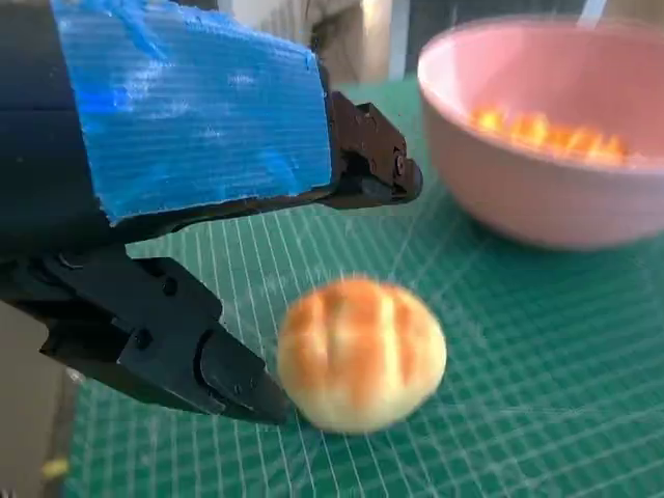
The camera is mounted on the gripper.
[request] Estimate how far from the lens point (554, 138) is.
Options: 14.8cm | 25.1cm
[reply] 25.1cm
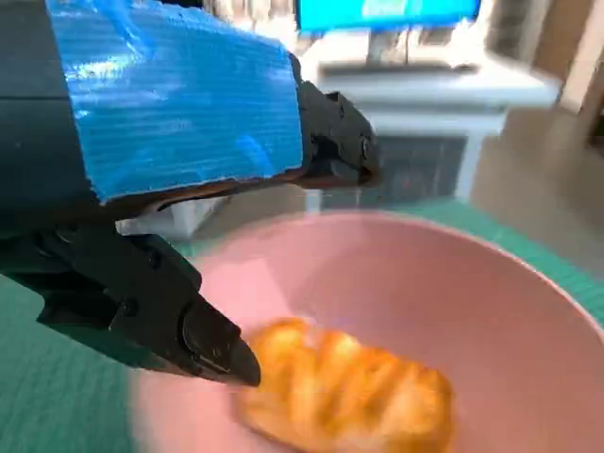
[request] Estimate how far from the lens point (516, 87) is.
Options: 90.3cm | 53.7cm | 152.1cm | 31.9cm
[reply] 90.3cm
